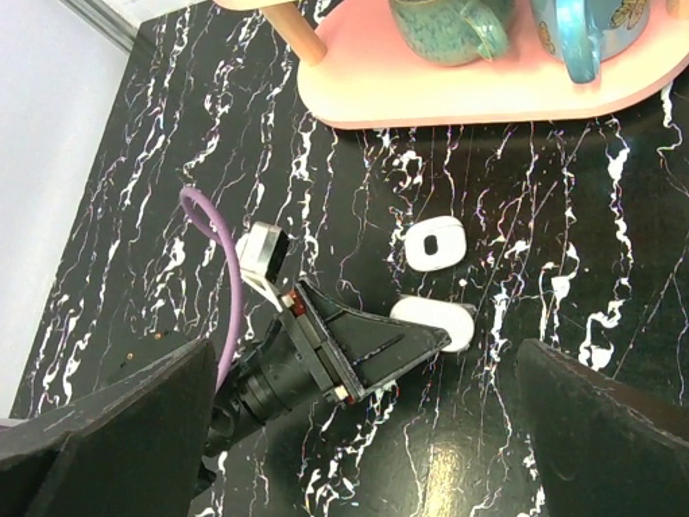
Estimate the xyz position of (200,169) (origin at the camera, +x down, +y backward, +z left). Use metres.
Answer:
(-0.112, -0.682, 0.182)

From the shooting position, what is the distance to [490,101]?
0.466 meters

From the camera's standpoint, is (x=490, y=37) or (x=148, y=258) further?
(x=148, y=258)

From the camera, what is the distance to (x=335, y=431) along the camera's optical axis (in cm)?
45.8

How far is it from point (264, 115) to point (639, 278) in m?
0.460

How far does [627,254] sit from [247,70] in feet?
1.718

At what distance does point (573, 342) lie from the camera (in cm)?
38.6

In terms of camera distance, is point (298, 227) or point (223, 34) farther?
point (223, 34)

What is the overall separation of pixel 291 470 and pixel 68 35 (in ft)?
2.431

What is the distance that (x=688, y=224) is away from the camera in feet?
1.230

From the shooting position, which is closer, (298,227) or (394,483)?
(394,483)

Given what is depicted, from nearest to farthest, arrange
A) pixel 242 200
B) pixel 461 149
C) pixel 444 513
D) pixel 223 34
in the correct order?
1. pixel 444 513
2. pixel 461 149
3. pixel 242 200
4. pixel 223 34

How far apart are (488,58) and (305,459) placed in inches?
15.13

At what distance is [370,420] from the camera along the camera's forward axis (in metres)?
0.445

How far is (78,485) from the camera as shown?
81mm

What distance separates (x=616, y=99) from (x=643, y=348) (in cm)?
19.5

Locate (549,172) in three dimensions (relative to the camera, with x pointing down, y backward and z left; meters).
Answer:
(-0.073, -0.444, -0.174)

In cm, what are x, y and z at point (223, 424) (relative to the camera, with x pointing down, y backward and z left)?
(12.3, -39.0, 9.0)

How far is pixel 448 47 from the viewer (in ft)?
1.509

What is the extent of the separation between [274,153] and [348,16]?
6.74 inches

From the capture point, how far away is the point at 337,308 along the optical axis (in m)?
0.393

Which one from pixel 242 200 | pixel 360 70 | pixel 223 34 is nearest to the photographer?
pixel 360 70

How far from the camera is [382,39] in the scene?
1.827ft
